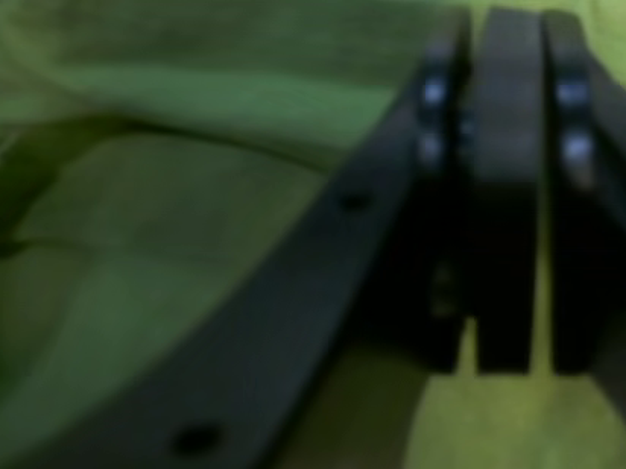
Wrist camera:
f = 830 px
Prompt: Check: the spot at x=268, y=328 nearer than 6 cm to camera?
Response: nope

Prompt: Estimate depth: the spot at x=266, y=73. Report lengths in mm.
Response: 180 mm

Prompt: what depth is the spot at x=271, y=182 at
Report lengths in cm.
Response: 18.5 cm

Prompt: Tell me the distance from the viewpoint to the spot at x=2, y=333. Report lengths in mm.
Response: 206 mm

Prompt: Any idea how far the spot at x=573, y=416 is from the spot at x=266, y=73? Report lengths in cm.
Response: 10.0 cm

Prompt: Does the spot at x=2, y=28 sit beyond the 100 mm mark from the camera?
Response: yep

